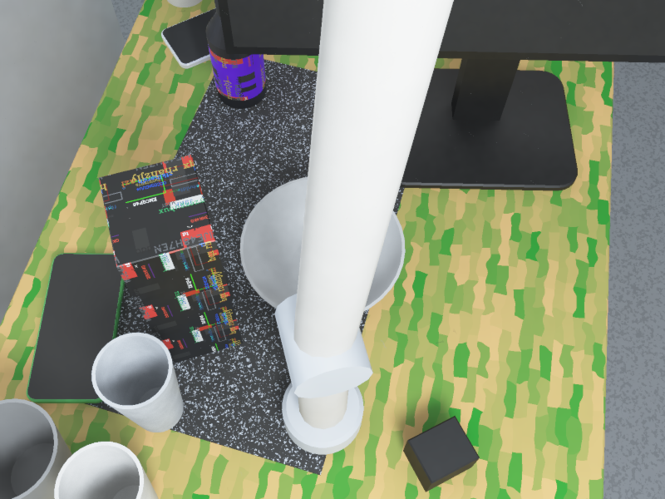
[request] distance from camera to the spot at (73, 271), in centimetres?
[reply] around 75.9 centimeters
[request] distance from camera to the box seen at (170, 256), in centimetres?
[reply] around 54.4 centimeters
[request] distance from camera to the block seen at (440, 453), in centimetres?
[reply] around 64.4 centimeters
[request] distance from camera to the phone seen at (75, 327), in centimetres?
[reply] around 73.0 centimeters
[request] distance from camera to the cup seen at (139, 380), in centimetres?
[reply] around 68.1 centimeters
[request] distance from camera to the spot at (314, 422), in centimetres?
[reply] around 64.4 centimeters
[request] what is distance of the spot at (27, 249) to the camera
I need it in centimetres.
[reply] around 136.0 centimeters
[request] Depth estimate for the spot at (130, 329), please. I need it in centimetres.
[reply] around 73.9 centimeters
